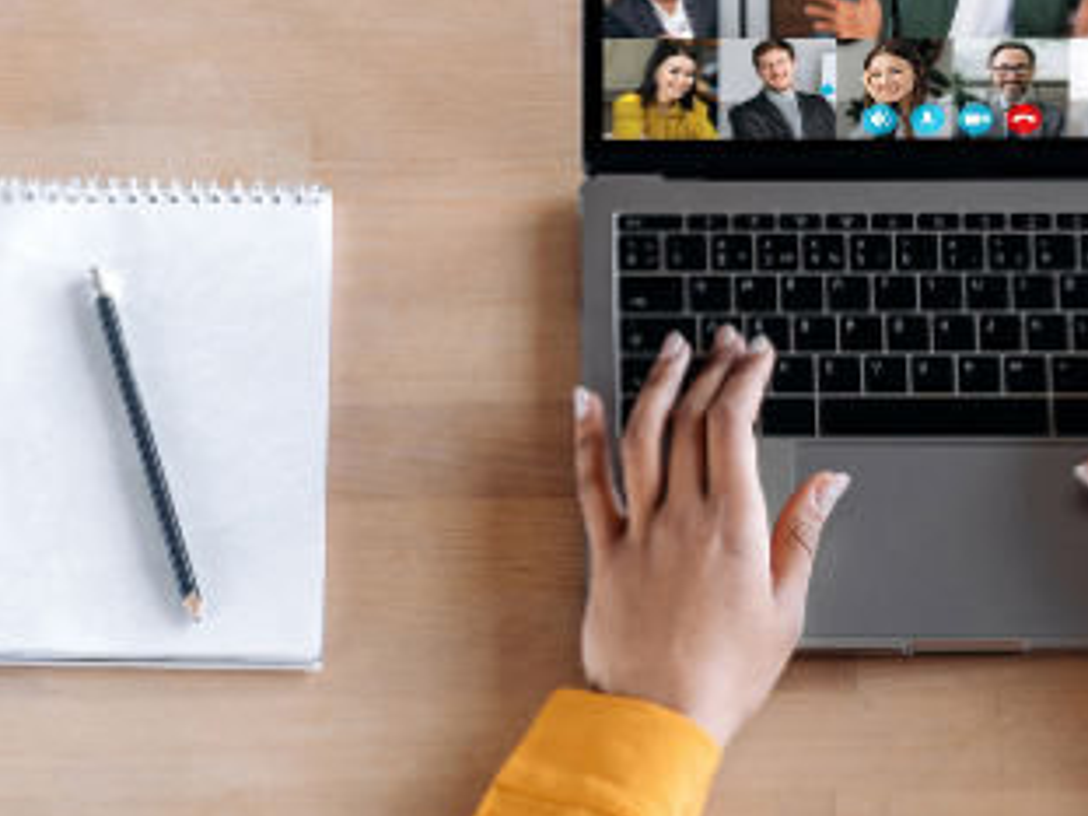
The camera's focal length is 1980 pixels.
### What's the minimum gripper opening that fits around the black pencil at [145, 443]?
About 6 mm.

### What size is the black pencil at [145, 443] along its longest edge?
About 150 mm.

### What is the Euclidean distance between the spiral notebook at [204, 422] and the laptop keyboard at [946, 306]?
About 315 mm.

